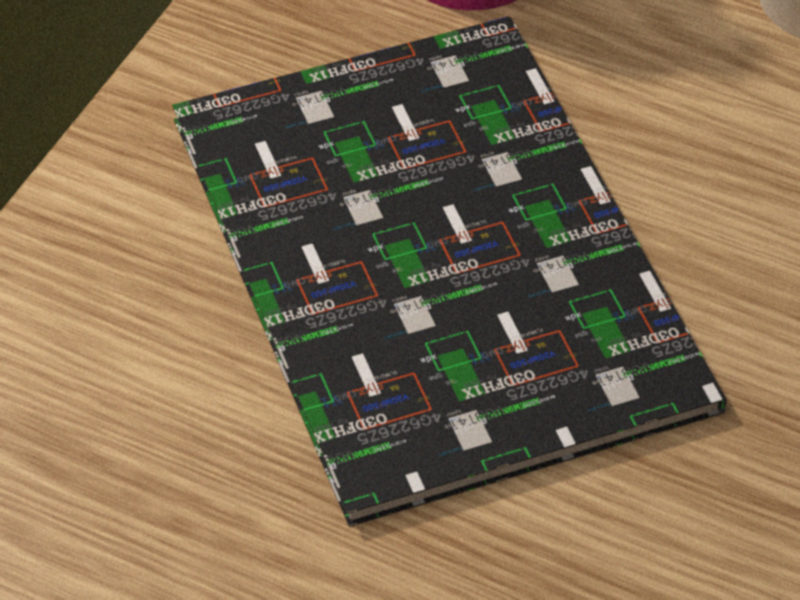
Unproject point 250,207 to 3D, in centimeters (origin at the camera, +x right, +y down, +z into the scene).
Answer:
(-5.8, -3.6, 102.7)

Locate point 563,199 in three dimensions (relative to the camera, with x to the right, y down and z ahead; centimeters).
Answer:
(6.4, -3.9, 102.9)

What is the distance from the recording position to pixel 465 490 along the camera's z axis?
94.9 cm

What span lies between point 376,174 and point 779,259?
161 millimetres

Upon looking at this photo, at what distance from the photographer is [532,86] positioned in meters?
1.07

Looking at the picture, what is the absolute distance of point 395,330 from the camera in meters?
0.99

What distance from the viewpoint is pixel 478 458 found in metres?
0.95

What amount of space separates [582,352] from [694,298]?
2.23 inches

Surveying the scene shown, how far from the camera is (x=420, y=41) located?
1.09m

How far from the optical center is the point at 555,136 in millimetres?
1050

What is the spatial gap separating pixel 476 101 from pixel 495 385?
14.6 cm

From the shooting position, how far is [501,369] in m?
0.97

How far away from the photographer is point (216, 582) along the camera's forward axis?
92.6 centimetres

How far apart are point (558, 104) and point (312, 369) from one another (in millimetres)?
166

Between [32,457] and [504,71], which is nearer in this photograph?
[32,457]

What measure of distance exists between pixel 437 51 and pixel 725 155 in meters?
0.13

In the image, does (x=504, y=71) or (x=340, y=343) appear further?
(x=504, y=71)

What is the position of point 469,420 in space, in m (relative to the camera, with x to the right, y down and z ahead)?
(0.025, 0.044, 0.959)

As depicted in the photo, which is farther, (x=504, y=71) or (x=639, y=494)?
(x=504, y=71)

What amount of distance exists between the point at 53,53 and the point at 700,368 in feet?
2.55

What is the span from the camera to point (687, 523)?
940mm
